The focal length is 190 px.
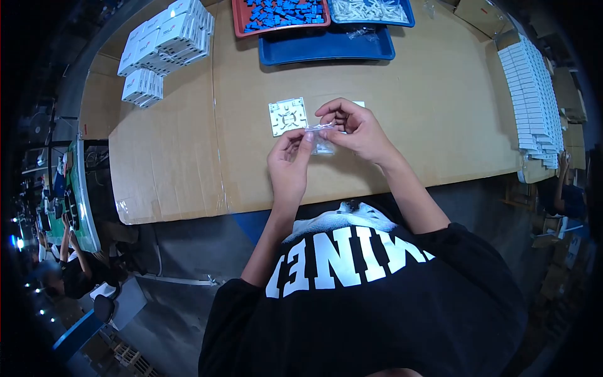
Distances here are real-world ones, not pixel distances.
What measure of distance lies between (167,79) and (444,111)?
0.89 metres

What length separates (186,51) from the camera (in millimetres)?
352

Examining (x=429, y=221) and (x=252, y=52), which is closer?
(x=429, y=221)

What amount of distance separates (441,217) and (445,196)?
1427 mm

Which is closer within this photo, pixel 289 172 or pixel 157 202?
pixel 289 172

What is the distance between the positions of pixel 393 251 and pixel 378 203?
0.26 meters

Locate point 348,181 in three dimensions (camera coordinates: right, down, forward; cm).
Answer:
(10.3, -2.9, 47.1)

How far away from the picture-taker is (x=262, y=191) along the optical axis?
0.49 m

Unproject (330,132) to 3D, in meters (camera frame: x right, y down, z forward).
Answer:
(0.038, -0.100, 0.302)

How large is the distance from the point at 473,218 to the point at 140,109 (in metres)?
2.06

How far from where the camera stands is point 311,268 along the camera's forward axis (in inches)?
9.56

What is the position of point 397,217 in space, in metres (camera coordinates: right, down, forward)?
(0.216, 0.058, 0.426)

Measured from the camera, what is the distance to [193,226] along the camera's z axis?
129.2cm

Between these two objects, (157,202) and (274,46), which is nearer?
(274,46)

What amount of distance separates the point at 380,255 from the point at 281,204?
7.06 inches

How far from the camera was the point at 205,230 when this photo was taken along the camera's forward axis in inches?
50.63

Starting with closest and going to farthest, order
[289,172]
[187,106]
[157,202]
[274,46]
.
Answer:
[289,172], [274,46], [187,106], [157,202]

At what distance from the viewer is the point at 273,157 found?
324mm

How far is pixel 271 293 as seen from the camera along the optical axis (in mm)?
249

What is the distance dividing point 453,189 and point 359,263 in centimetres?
162.9

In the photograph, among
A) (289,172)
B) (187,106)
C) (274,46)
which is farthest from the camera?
(187,106)

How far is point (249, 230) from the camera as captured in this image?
586 mm

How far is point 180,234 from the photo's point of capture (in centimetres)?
130.7
